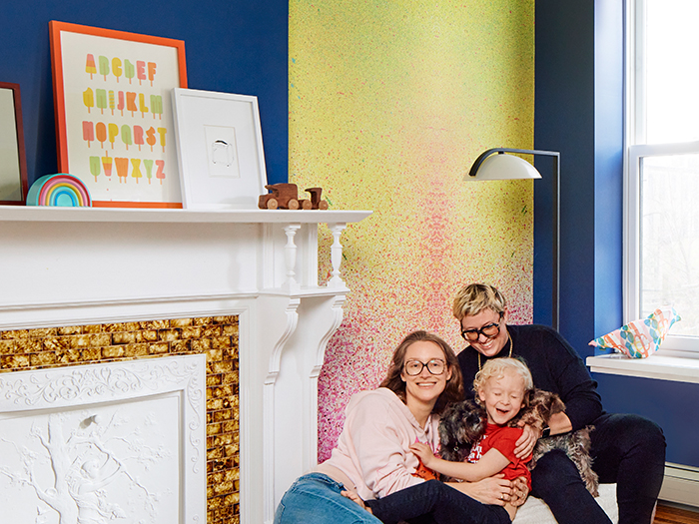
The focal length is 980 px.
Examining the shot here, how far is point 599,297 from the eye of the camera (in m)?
4.24

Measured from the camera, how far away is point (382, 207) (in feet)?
12.6

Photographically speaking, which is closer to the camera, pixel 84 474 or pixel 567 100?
pixel 84 474

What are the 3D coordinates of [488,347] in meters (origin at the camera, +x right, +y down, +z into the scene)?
(0.48, 0.29, 3.28)

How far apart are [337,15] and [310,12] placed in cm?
14

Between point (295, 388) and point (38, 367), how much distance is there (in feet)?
2.82

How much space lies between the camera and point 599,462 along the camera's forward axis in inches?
128

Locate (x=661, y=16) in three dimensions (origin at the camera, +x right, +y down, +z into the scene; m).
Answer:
(1.37, -1.07, 4.27)

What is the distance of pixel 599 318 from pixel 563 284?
0.24 metres

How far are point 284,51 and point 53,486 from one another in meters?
1.64

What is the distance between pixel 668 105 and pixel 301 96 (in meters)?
1.70

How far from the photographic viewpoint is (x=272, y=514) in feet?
10.4

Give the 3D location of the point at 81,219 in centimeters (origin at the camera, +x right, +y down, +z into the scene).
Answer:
(-71, -11, 268)

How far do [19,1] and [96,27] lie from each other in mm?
219

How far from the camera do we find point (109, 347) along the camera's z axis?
9.32ft

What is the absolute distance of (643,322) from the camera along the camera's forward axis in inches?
161

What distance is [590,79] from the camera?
426cm

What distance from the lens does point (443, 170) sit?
13.4 ft

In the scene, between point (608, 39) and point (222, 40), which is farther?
point (608, 39)

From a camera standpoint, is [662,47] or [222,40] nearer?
[222,40]

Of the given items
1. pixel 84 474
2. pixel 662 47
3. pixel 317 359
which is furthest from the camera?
pixel 662 47

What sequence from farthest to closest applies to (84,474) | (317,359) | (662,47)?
(662,47) → (317,359) → (84,474)

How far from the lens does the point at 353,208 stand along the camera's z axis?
3775 millimetres
